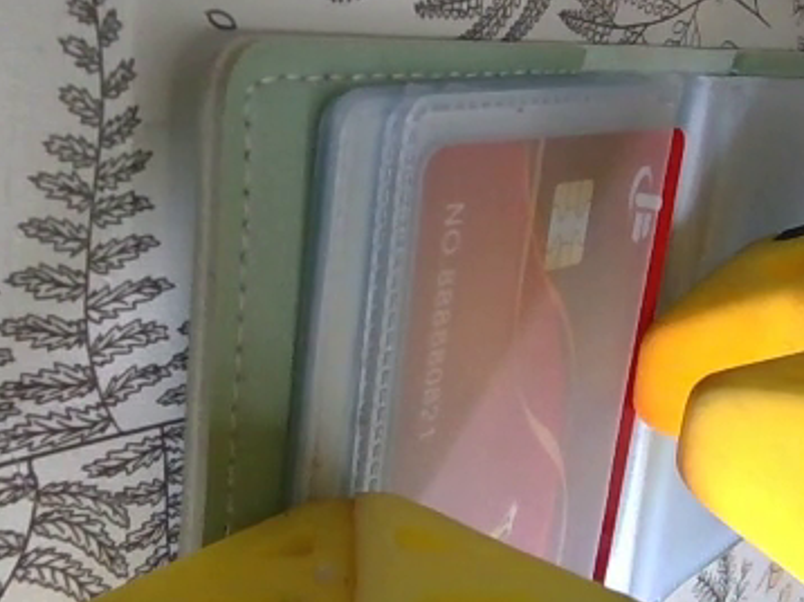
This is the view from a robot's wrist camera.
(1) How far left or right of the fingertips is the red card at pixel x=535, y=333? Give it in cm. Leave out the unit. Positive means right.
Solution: 2
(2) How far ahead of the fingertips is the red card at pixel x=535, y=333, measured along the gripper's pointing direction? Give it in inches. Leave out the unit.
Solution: 1
